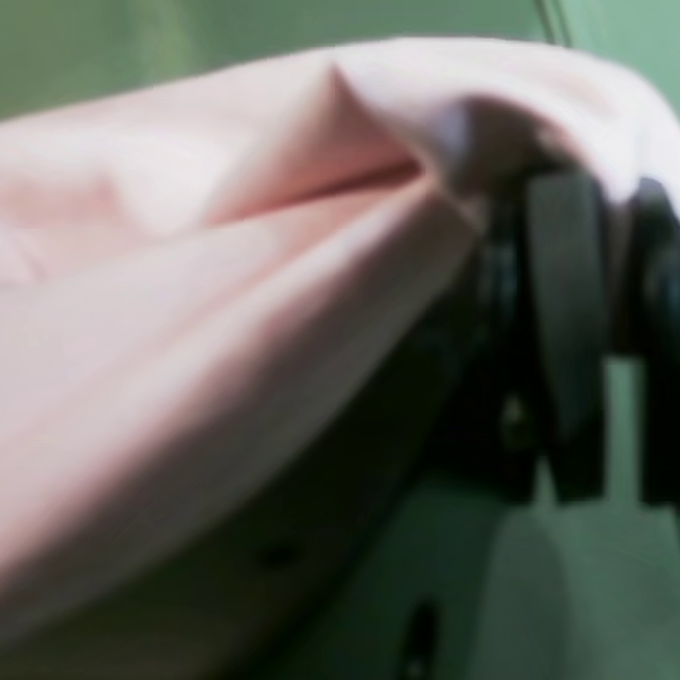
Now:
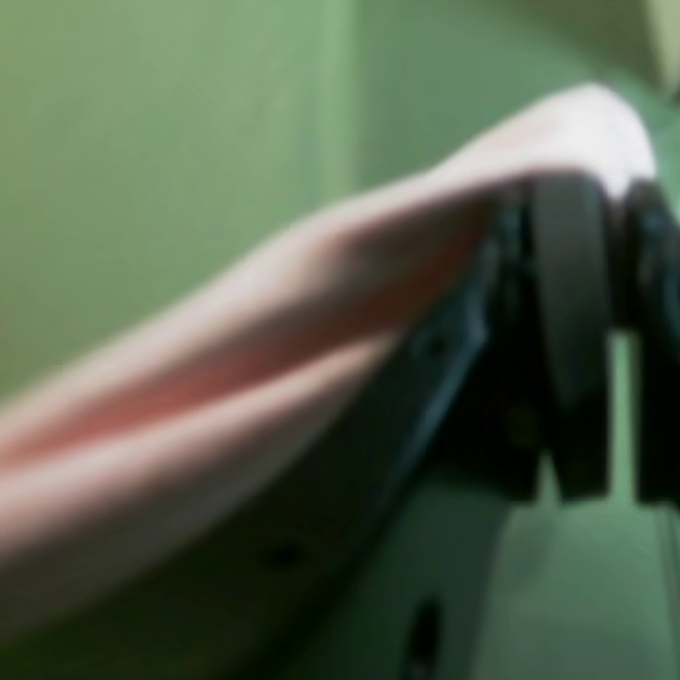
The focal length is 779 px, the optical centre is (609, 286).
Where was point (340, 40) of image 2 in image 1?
out of view
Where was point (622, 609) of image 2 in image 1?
hidden
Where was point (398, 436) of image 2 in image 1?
on the gripper
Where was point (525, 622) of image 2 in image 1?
hidden
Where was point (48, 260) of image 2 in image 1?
out of view
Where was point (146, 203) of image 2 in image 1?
out of view
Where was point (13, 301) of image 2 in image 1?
out of view
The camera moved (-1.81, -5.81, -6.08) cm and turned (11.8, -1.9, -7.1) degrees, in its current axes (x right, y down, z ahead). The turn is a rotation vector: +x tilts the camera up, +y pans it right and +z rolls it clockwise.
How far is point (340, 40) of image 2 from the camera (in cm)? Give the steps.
In image 1: out of view, so can't triangulate
Estimated depth ~ 40.3 cm
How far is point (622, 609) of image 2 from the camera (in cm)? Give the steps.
In image 1: hidden, so can't triangulate
Estimated depth ~ 31.5 cm
